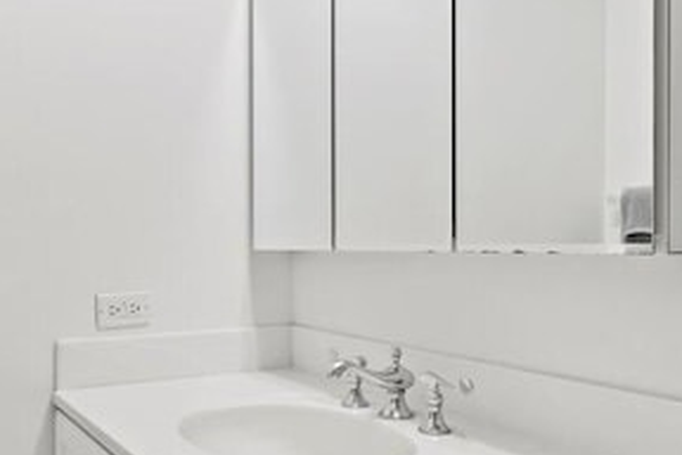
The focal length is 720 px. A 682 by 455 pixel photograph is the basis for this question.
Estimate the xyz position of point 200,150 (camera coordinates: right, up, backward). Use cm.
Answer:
(-35, 19, -175)

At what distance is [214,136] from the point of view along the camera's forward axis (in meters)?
1.77

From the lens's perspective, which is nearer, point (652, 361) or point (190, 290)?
point (652, 361)

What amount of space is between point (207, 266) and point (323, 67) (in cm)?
55

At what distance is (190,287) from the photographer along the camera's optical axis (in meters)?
1.73

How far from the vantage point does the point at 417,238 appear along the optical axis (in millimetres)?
1353

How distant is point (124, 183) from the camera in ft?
5.36

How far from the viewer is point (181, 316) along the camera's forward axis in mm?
1711

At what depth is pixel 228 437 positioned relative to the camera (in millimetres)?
1455

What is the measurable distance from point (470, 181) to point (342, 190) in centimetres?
36

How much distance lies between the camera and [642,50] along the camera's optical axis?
1.02m

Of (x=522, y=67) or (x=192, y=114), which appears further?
(x=192, y=114)

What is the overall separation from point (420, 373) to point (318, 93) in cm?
64

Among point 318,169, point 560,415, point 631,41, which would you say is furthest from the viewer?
point 318,169

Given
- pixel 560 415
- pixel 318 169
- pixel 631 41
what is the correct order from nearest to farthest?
1. pixel 631 41
2. pixel 560 415
3. pixel 318 169

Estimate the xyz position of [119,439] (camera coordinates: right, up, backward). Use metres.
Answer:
(-0.38, -0.36, -1.18)

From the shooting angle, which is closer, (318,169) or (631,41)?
(631,41)

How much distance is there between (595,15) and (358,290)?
82 cm

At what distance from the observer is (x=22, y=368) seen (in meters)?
1.49

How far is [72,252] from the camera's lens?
1560 mm

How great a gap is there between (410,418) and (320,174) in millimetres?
556

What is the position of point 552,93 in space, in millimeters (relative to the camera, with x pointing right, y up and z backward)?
(309, 198, -1136)

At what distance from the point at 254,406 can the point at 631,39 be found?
94 centimetres
